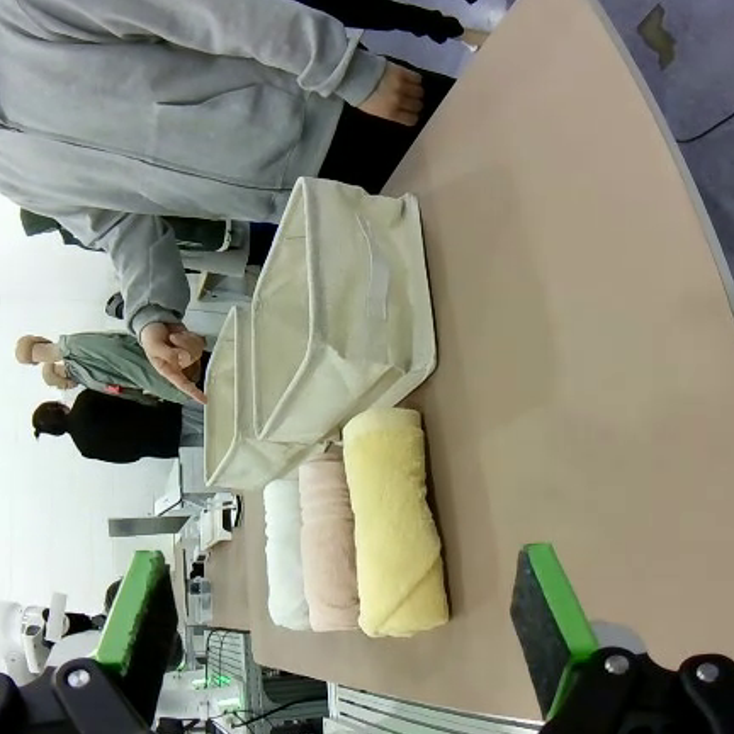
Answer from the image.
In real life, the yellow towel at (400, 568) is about twenty-one centimetres long.
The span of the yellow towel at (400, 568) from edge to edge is seven centimetres.
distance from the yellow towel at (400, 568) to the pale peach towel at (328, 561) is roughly eighteen centimetres
